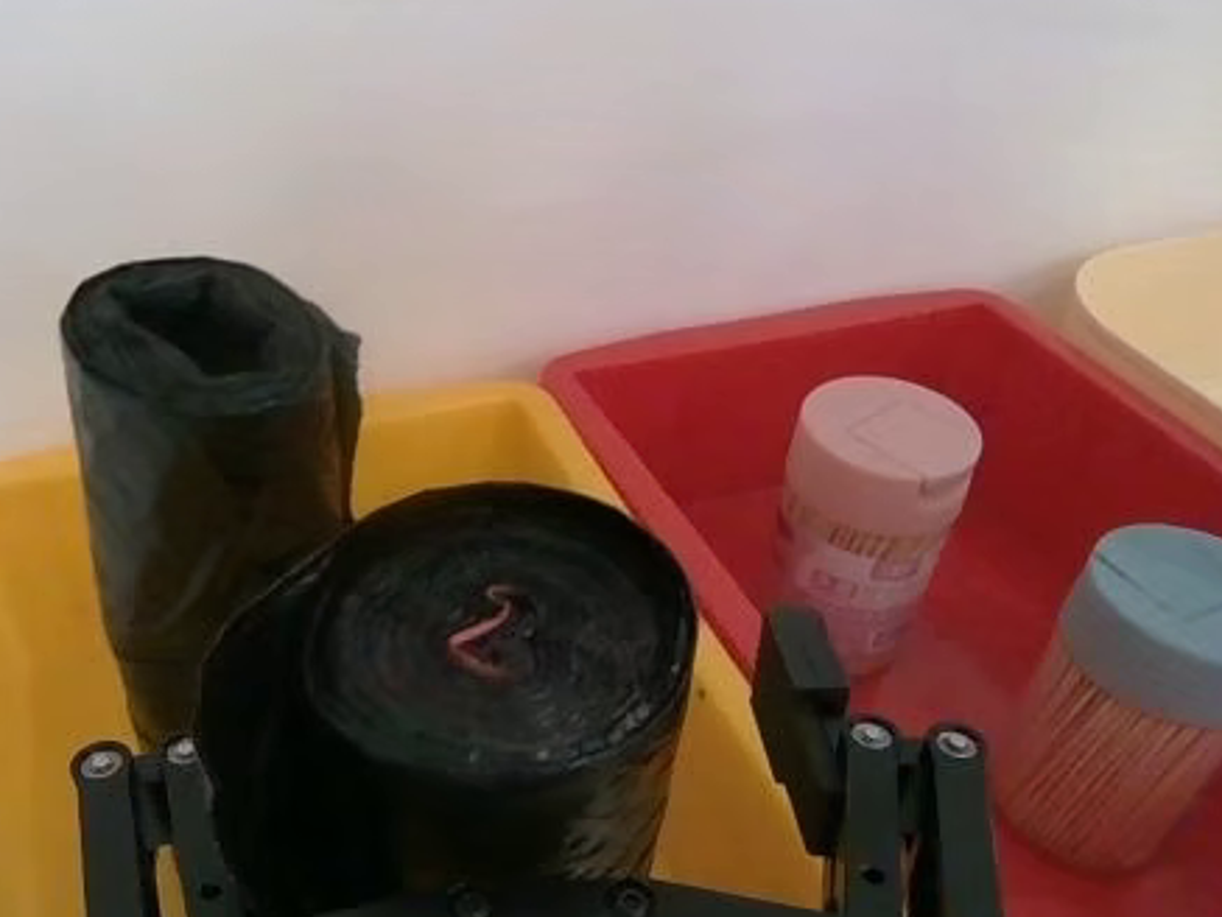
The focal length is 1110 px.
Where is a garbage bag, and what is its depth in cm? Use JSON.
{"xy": [216, 403], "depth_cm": 17.1}
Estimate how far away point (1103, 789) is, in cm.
28.2
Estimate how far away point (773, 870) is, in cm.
23.0
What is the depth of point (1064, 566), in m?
0.390
